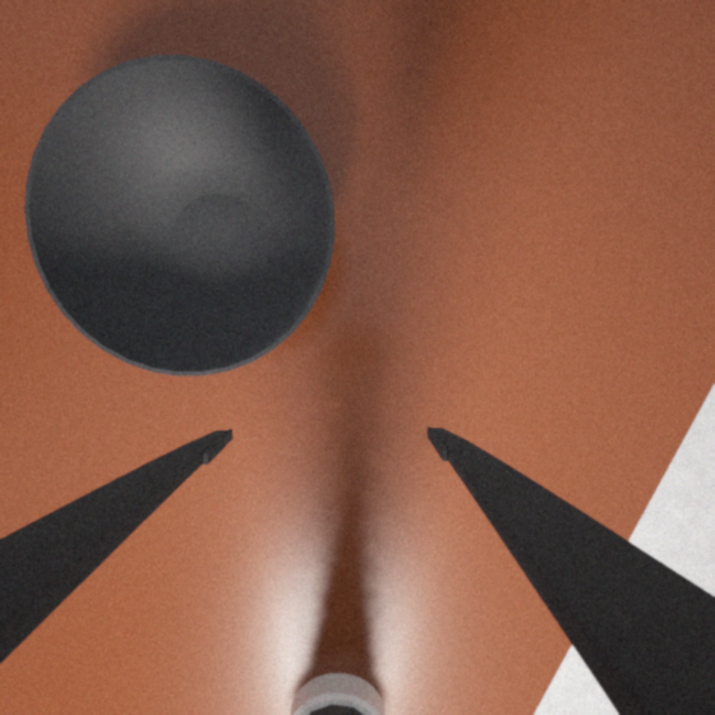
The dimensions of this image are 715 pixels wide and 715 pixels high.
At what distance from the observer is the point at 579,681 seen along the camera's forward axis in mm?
1120

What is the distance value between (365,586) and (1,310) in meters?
0.387

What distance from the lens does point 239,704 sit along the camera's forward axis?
0.318 m

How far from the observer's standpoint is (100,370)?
0.283 meters

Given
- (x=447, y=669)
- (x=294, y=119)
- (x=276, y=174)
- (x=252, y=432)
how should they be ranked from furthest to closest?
(x=447, y=669)
(x=252, y=432)
(x=276, y=174)
(x=294, y=119)

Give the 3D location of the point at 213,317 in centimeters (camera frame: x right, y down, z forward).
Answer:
(-11.4, -3.2, 26.8)

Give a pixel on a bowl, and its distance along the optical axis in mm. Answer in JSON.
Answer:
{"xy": [179, 215], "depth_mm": 265}

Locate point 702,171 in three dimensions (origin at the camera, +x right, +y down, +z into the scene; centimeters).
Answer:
(27.2, -14.6, 26.7)

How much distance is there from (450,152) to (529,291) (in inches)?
4.99

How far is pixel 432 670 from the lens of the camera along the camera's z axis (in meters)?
0.315

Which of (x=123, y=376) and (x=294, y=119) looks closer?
(x=294, y=119)

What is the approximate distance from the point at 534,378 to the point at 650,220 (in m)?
0.154

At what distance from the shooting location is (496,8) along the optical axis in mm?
253

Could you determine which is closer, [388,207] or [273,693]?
[388,207]

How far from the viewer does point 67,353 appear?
11.06 inches

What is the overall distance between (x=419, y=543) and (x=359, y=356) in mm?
175

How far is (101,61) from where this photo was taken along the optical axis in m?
0.256

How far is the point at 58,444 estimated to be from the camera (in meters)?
0.290
